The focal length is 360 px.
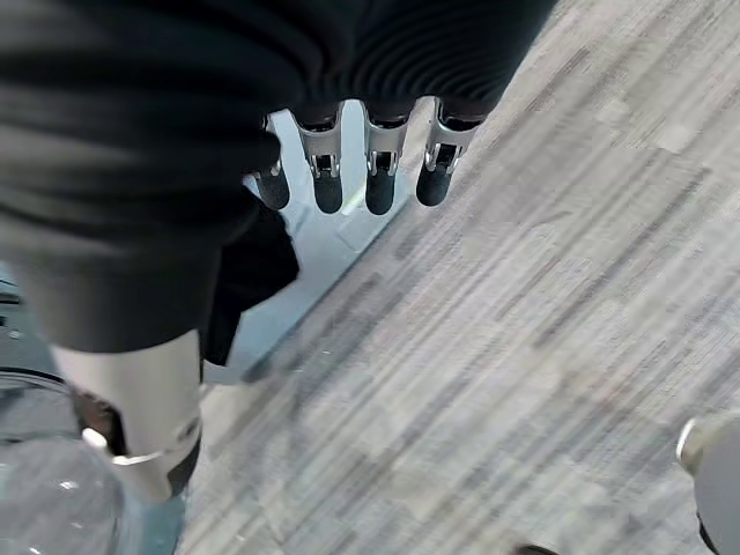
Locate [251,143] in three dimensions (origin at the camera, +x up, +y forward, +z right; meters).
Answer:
(0.025, 0.062, -0.017)

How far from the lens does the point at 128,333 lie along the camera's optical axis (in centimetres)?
6.2

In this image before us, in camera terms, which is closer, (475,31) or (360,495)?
(475,31)

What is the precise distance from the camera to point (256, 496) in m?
0.658

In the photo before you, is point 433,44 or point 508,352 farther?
point 508,352

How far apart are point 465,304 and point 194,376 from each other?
1.839ft

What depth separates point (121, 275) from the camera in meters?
0.056

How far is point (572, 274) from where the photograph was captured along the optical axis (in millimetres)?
542

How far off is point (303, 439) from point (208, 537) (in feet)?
0.867

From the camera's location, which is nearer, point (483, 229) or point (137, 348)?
point (137, 348)

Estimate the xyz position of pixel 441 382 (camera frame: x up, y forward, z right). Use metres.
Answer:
(-0.138, 0.575, 0.141)

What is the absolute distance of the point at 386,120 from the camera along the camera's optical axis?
0.123 m

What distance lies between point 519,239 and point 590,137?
0.661 feet

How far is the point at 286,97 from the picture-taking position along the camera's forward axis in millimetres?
62

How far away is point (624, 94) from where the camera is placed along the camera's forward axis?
58.4 centimetres

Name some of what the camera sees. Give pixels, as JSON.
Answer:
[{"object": "dark laundry", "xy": [256, 265]}]

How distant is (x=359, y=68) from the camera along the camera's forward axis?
7.0cm

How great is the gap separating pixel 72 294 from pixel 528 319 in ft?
1.918
